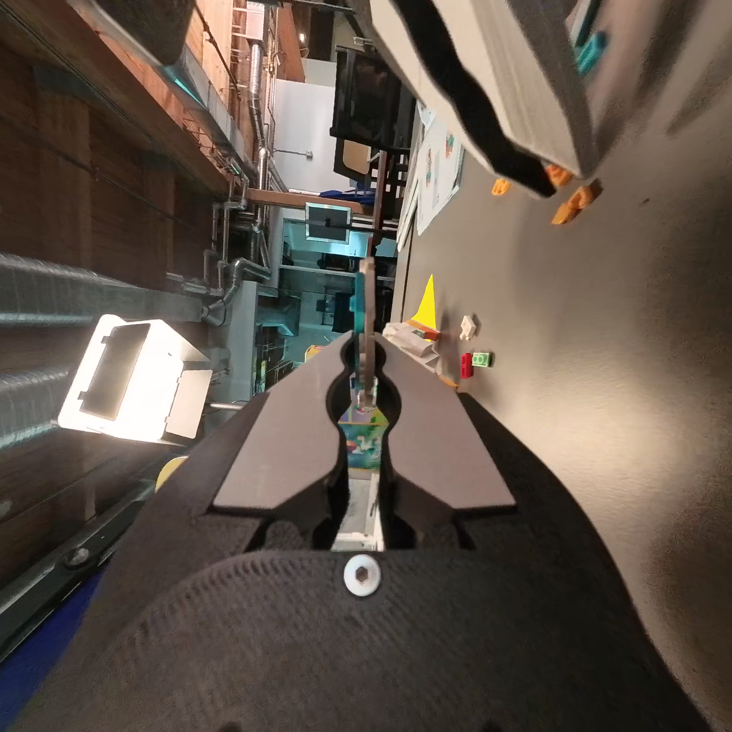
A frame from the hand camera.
From the camera's viewpoint, the farther of point (115, 193) and point (658, 153) is point (115, 193).
For point (548, 24) versus point (296, 609), the deeper object is point (548, 24).
Point (383, 398) and point (51, 125) differ in depth, and the closer of them is point (383, 398).
Point (510, 51) lies at roughly 3.1 inches from the camera.
A straight line from point (296, 609) to point (51, 125) would be 160.6 inches long.
From point (383, 398) to point (548, 24) it is 4.2 inches.
